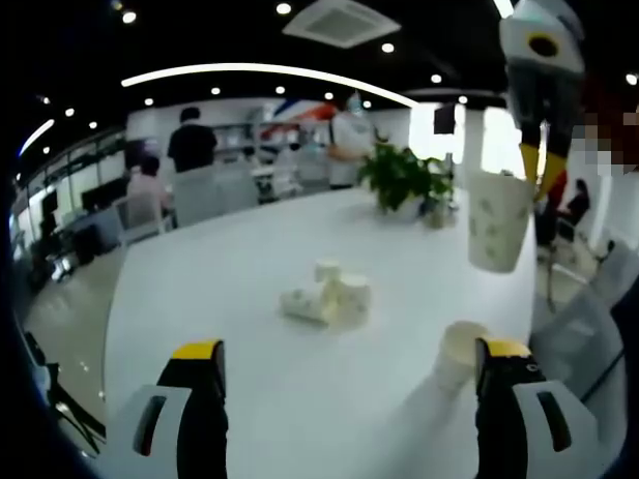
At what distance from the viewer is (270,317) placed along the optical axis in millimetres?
391

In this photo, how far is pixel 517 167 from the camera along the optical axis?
314.9 cm

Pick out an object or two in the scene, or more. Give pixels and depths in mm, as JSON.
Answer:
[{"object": "held cup", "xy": [498, 221], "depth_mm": 131}, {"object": "white table", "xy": [250, 408], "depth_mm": 219}]

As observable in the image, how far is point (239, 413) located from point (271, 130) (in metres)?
5.494

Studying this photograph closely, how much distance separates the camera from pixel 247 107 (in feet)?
14.073

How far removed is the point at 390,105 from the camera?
5.364m

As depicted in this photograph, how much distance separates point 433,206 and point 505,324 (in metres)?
0.583

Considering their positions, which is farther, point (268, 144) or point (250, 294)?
point (268, 144)

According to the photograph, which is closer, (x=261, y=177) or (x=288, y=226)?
(x=288, y=226)

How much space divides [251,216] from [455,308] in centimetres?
87.7

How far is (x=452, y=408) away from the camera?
187 mm

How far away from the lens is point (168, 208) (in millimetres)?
1749

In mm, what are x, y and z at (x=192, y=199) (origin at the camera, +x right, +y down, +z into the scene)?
(-628, -200, 939)

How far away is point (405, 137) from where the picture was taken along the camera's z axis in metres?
5.388

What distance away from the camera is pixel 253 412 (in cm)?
21.4

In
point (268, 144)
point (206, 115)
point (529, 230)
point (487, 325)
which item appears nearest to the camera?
point (487, 325)

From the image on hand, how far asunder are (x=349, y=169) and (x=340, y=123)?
0.375 metres

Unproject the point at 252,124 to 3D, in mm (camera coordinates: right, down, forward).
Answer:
(-1630, -2672, 4495)
